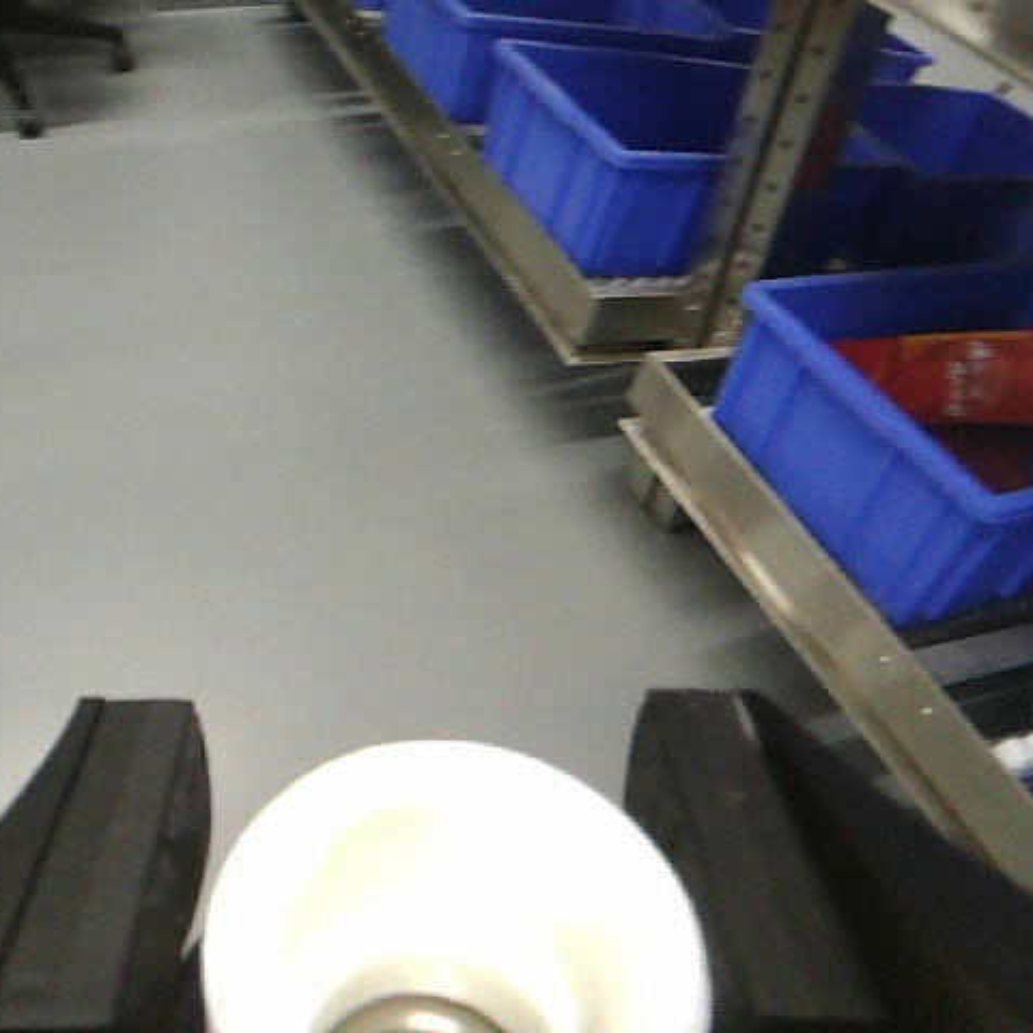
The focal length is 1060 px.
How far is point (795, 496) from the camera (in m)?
1.181
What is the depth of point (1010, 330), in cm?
129.9
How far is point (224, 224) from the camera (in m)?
2.158
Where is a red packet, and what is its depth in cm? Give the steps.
Position in the image: (986, 377)
Edge pixels: (968, 332), (968, 422)
Apparent span = 422 − 332 = 90 px
True span ≈ 10.1 cm
Distance = focal length × true span ÷ apparent span = 1060 × 10.1 ÷ 90 = 119.0 cm
